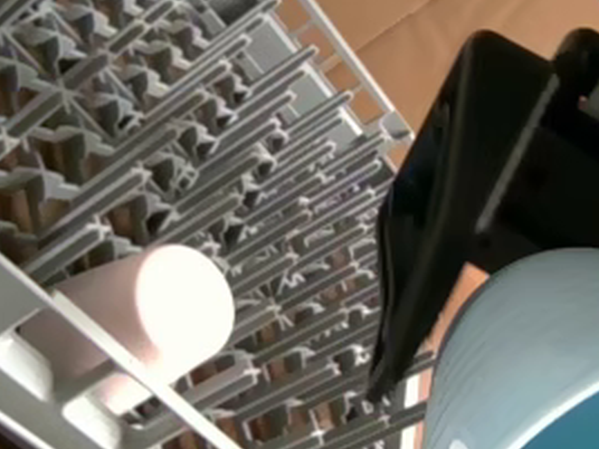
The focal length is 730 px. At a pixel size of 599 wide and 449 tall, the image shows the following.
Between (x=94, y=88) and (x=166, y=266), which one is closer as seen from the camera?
(x=166, y=266)

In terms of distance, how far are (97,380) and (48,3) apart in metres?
0.307

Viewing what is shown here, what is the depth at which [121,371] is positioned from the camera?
1.026ft

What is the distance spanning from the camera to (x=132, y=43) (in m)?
0.573

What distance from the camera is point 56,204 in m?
0.450

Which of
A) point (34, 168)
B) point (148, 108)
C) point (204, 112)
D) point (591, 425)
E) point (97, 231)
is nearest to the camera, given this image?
point (591, 425)

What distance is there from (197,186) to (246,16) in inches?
8.77

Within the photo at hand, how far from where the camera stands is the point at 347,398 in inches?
20.63

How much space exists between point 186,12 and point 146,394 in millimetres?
416

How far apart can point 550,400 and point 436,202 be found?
0.262 ft

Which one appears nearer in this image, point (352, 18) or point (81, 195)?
point (81, 195)

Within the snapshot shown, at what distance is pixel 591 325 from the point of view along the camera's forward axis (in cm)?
8.1

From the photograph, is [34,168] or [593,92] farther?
[34,168]

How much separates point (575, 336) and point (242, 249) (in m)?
0.485

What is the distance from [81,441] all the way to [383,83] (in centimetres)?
63.4

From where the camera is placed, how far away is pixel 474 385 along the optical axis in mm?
89

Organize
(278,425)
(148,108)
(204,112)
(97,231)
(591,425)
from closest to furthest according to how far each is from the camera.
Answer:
(591,425), (97,231), (278,425), (148,108), (204,112)

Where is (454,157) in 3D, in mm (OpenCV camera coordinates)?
(32, -14, 144)

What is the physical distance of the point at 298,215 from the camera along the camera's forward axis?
614 mm

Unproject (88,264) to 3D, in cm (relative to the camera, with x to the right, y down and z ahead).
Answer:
(-11.9, 2.4, 44.1)

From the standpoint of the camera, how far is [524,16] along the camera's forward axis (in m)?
0.802

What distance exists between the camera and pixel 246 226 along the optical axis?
0.585m

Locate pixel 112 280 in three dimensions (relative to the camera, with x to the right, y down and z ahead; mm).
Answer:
(-84, 26, 351)
